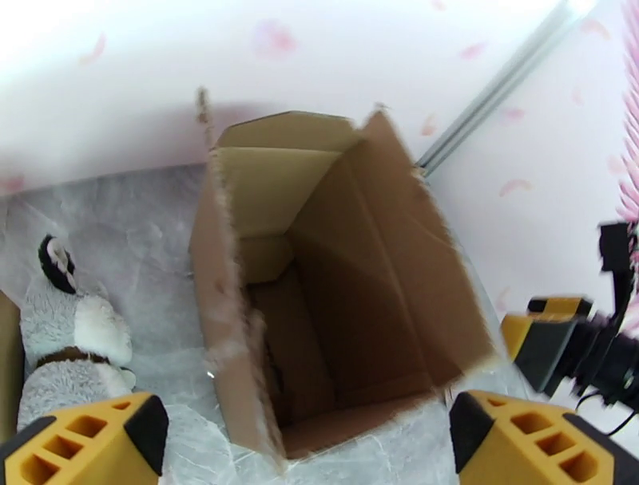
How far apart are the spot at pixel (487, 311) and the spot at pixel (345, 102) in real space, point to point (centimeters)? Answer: My estimate is 45.7 centimeters.
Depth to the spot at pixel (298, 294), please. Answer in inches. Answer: Depth: 16.3 inches.
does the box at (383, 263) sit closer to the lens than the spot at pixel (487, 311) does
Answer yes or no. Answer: yes
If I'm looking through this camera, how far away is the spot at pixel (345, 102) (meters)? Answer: It's roughly 0.459 meters from the lens.
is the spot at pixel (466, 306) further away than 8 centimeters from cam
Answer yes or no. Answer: yes
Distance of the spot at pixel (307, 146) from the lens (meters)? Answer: Depth: 0.284 meters.
